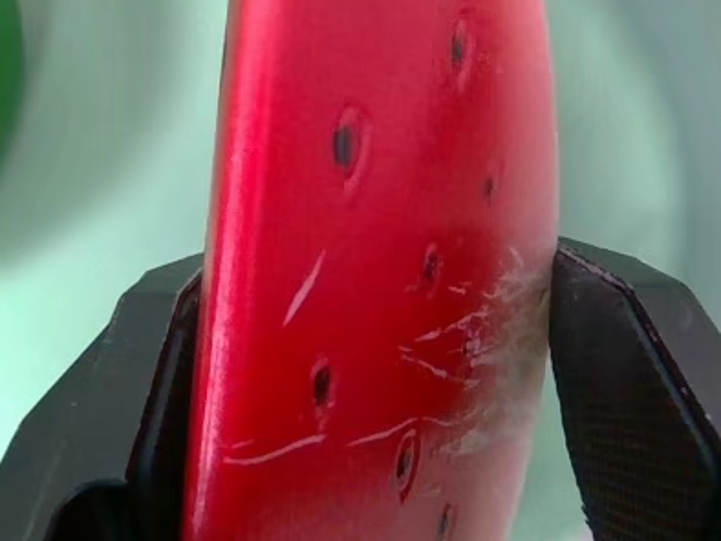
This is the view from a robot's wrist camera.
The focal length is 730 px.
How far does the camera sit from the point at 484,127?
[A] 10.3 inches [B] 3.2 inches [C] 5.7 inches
B
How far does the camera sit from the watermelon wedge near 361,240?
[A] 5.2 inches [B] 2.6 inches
B
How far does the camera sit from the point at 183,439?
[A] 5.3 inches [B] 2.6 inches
B
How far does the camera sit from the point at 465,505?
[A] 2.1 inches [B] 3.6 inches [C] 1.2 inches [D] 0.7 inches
B
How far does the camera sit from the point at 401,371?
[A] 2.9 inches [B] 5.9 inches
A
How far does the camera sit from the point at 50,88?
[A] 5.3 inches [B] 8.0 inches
A
